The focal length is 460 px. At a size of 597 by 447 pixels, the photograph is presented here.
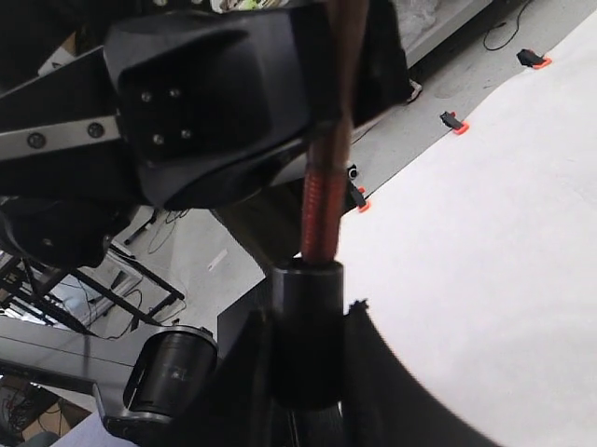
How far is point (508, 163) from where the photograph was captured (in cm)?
52.4

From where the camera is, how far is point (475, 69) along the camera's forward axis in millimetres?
2375

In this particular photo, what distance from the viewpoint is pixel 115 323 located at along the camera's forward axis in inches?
120.06

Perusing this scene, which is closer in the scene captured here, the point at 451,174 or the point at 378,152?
the point at 451,174

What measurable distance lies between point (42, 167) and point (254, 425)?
10.9 cm

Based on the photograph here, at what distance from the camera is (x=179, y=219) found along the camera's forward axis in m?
3.848

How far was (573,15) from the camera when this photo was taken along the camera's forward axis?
2.088 meters

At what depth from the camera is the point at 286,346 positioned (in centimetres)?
10.2

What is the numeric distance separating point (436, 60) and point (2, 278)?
2.539 metres

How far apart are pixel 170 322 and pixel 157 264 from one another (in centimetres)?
88.3

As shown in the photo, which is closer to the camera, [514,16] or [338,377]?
[338,377]

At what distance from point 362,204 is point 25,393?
8.018 ft

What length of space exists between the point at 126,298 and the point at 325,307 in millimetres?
3576

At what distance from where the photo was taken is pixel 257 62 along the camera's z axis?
0.096 meters

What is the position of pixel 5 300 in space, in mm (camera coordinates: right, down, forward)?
(-1421, 461, 2208)

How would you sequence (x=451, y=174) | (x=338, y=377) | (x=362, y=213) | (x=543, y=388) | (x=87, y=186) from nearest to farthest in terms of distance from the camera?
(x=338, y=377) → (x=87, y=186) → (x=543, y=388) → (x=451, y=174) → (x=362, y=213)

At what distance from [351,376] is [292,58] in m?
0.062

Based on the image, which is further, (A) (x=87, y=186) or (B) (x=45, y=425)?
(B) (x=45, y=425)

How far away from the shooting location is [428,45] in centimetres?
260.3

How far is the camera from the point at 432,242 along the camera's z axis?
0.522m

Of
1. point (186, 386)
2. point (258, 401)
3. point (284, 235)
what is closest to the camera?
point (258, 401)

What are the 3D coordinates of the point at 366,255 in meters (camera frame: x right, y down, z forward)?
(0.081, 0.066, 0.586)

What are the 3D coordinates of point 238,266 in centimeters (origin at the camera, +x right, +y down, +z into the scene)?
(-35.9, 35.0, 255.6)
